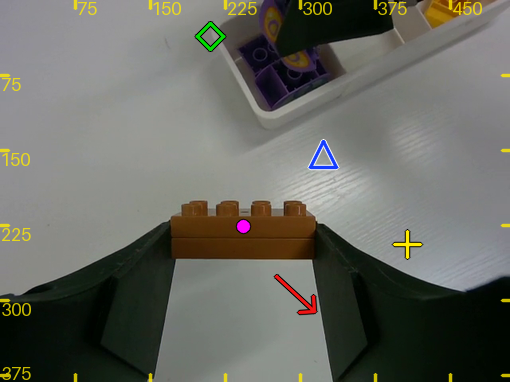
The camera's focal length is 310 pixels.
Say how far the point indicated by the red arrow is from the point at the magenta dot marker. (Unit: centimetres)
Approximately 18.4 centimetres

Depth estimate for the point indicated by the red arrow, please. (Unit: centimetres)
Approximately 28.3 centimetres

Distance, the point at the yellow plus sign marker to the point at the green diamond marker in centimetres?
Approximately 28.2 centimetres

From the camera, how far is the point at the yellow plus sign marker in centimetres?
Approximately 29.1 centimetres

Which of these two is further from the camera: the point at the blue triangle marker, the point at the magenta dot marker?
The point at the blue triangle marker

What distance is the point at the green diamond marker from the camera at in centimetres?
Approximately 31.6 centimetres

